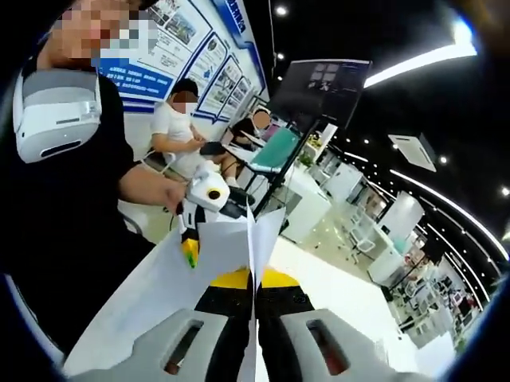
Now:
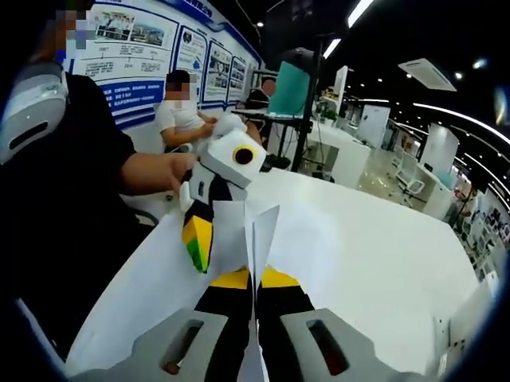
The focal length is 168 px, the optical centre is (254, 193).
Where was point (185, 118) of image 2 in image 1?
[178, 127]
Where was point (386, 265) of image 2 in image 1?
hidden
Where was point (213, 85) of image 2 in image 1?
[212, 97]
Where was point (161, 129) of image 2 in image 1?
[154, 131]
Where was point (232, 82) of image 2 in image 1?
[230, 99]
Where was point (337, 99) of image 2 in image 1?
[319, 148]
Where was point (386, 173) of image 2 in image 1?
[341, 226]
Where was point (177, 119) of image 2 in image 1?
[171, 127]
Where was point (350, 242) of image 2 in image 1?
hidden
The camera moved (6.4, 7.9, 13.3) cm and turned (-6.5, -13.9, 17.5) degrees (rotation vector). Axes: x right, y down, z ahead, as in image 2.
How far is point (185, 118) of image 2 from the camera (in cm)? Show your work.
Match in image 1: (178, 127)
Lens distortion: too large to triangulate
Estimated depth: about 115.5 cm
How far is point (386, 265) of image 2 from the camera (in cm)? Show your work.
Match in image 1: hidden, so can't triangulate
Estimated depth: about 23.3 cm
